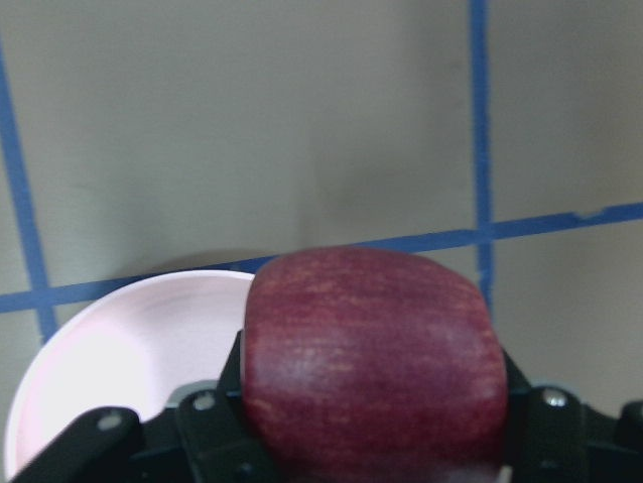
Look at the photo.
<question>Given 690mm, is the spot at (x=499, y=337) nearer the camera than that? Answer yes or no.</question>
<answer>yes</answer>
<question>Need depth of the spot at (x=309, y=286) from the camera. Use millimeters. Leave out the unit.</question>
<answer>136</answer>
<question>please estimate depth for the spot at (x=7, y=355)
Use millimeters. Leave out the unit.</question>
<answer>260</answer>
